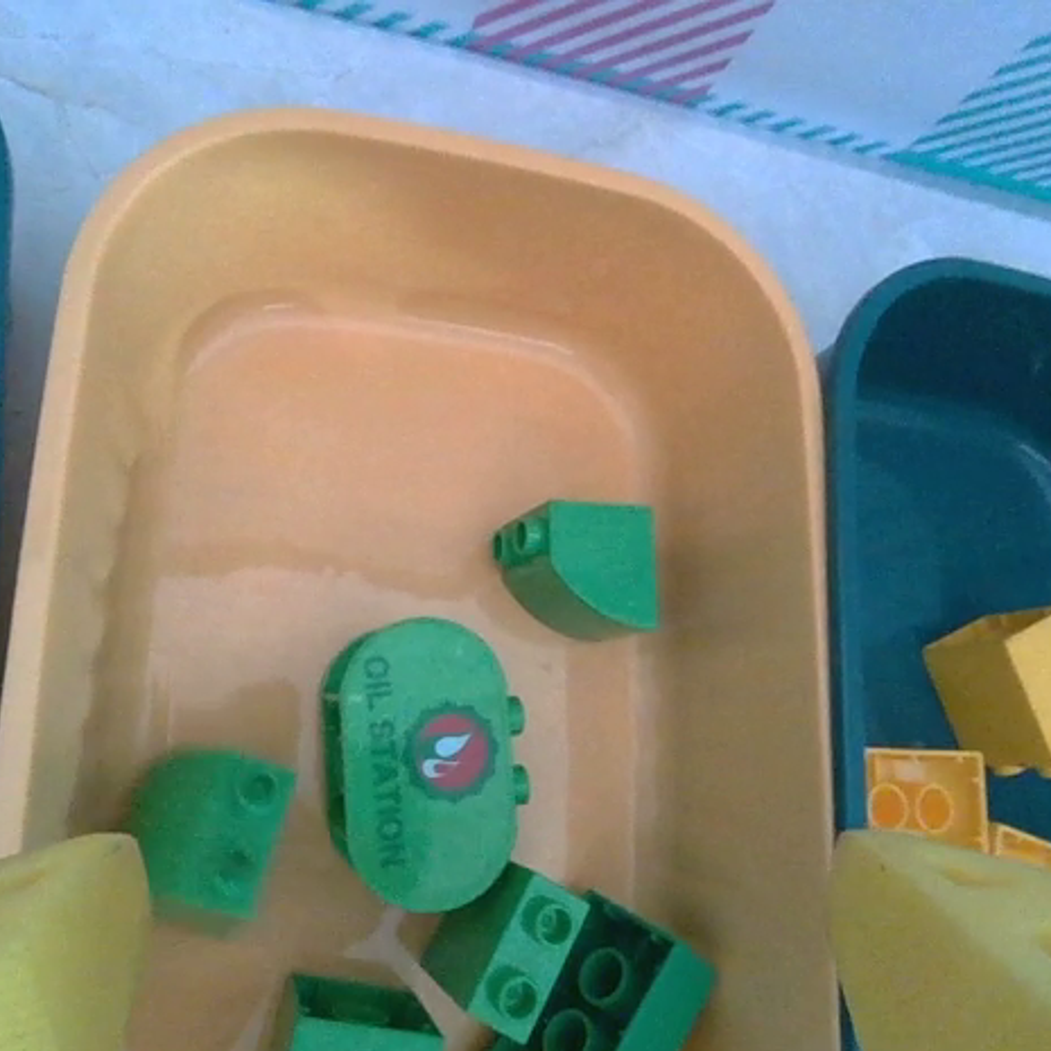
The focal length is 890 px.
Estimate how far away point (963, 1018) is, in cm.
6.9
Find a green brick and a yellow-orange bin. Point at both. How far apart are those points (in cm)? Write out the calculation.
Green brick: pixel (496, 954), depth ≈ 18.3 cm
Yellow-orange bin: pixel (349, 337), depth ≈ 24.0 cm
Offset across the image ≈ 14.6 cm
Depth offset = 24.0 − 18.3 = 5.7 cm
Straight-line distance = √(offset across the image² + depth offset²) = √(14.6² + 5.7²) = 15.7 cm
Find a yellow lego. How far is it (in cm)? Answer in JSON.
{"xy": [1022, 683], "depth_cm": 24.6}
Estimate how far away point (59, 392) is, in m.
0.16
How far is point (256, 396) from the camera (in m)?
0.23
